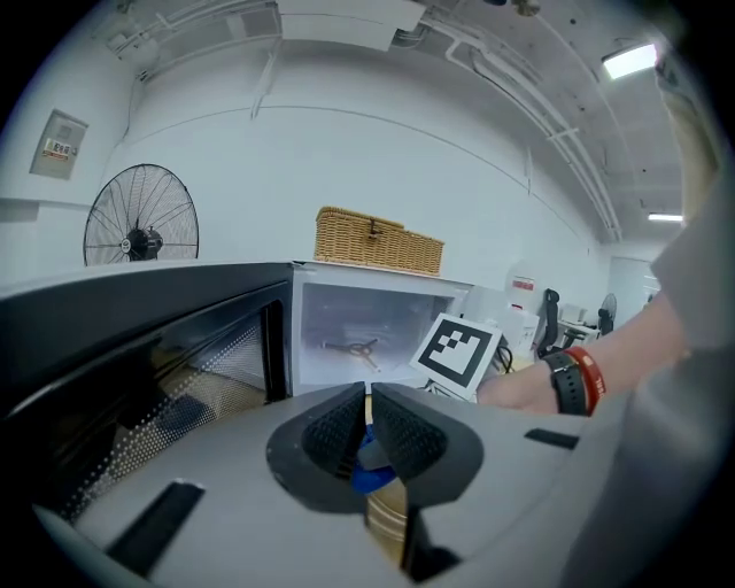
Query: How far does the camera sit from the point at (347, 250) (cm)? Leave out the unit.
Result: 32.2
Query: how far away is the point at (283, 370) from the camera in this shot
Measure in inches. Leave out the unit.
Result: 8.2
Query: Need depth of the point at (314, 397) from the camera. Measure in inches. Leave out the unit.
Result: 3.3
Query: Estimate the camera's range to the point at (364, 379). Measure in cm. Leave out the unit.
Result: 31.7
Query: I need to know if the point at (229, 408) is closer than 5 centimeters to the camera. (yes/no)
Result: No.
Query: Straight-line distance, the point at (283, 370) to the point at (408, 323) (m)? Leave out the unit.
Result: 0.360
